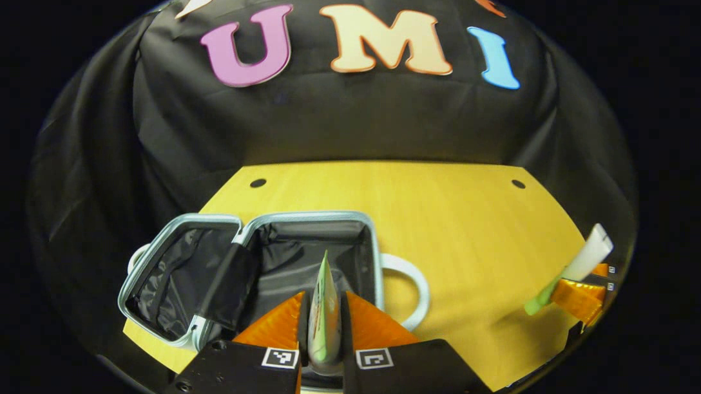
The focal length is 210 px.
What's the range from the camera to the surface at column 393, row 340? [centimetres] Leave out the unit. 7.1
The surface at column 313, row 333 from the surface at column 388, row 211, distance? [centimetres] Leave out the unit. 41.2
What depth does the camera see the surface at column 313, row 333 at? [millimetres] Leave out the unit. 76
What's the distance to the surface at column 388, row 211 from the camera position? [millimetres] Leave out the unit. 473
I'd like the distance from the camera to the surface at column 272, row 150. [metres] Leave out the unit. 0.652
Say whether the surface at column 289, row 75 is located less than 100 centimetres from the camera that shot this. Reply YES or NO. YES
